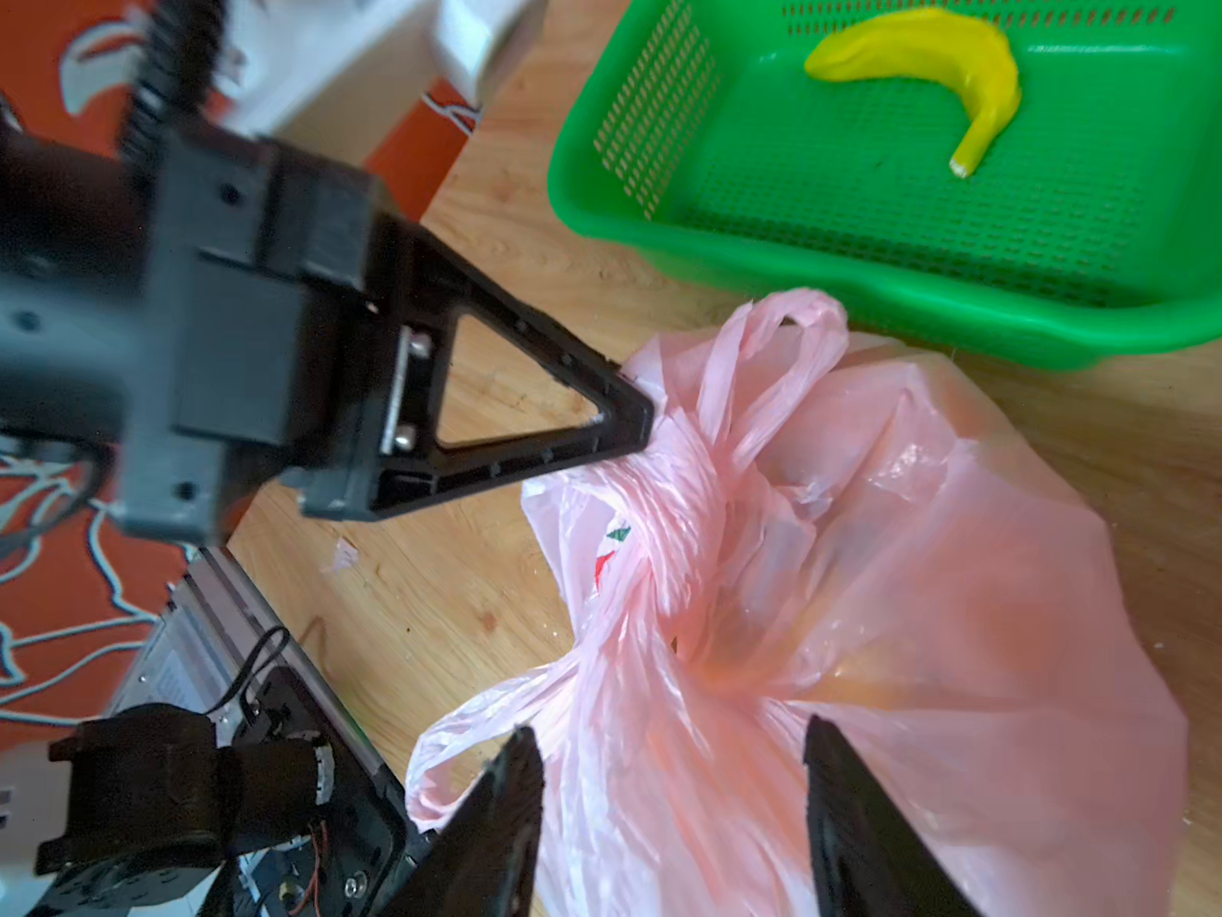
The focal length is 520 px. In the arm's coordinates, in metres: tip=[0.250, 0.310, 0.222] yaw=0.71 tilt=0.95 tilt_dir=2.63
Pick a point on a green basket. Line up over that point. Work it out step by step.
Green basket: at (1171, 189)
Where the gripper would land: (842, 709)
Gap right in the picture ≈ 0.199 m
Gap up in the picture ≈ 0.232 m
Picture right, in the arm's axes = (cos(yaw), sin(yaw)) = (cos(0.71), sin(0.71)) = (0.758, 0.652)
Picture up, in the arm's axes = (-sin(yaw), cos(yaw)) = (-0.652, 0.758)
Move = gap right * picture right + gap up * picture up = 0.199 * (0.758, 0.652) + 0.232 * (-0.652, 0.758) = (0.000, 0.306) m
Goal = tip + move = (0.250, 0.310) + (0.000, 0.306) = (0.250, 0.616) m
Length of the move = sqrt(0.000^2 + 0.306^2) = 0.306 m
Lined up before the move (within 0.02 m)? 0.306 >= 0.02, so no
